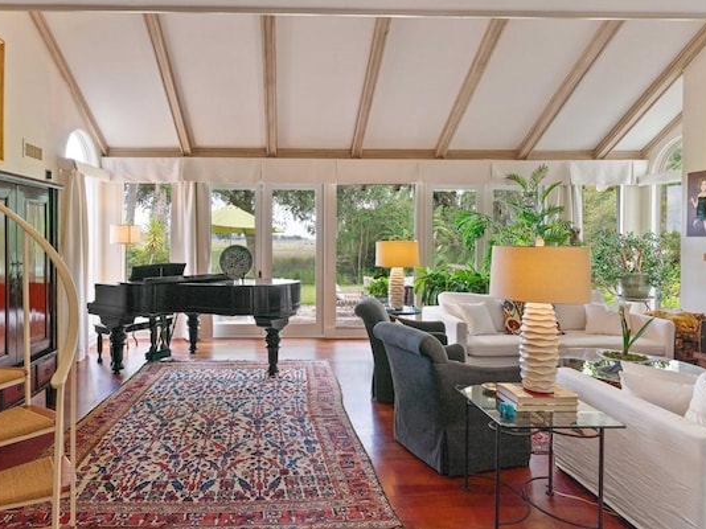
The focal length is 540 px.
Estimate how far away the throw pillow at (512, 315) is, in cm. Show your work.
Opposite edges: (512, 301), (512, 334)
True size ≈ 33.8 cm
Size in pixels = 334 − 301 = 33 px
Depth = focal length × true size / size in pixels = 540 × 33.8 / 33 = 553.1 cm
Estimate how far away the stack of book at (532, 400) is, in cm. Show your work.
Opposite edges: (497, 396), (578, 400)
True size ≈ 40.1 cm
Size in pixels = √((578 − 497)² + (400 − 396)²) = 81 px
Depth = focal length × true size / size in pixels = 540 × 40.1 / 81 = 267.3 cm
